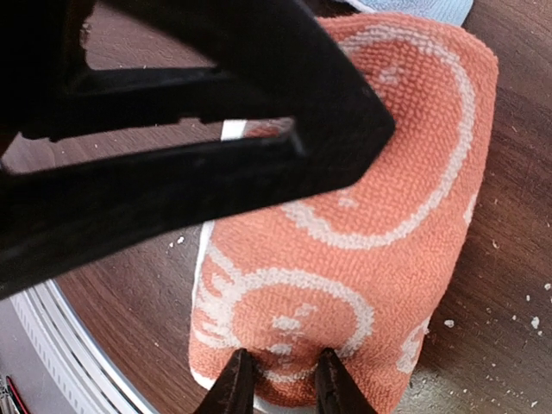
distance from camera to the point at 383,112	4.4 cm
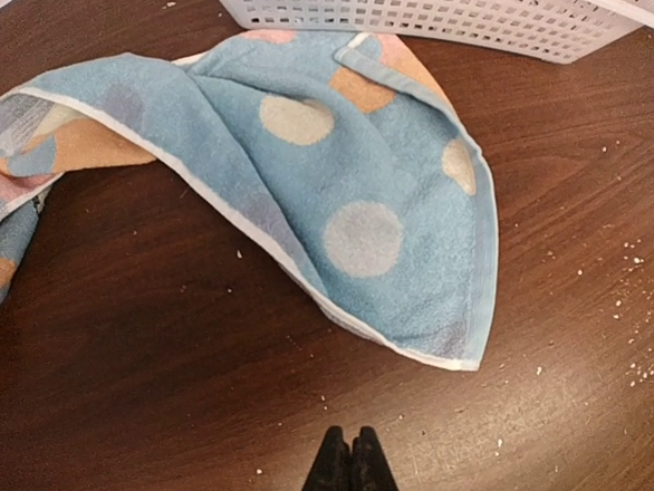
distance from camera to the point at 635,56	26.4 cm
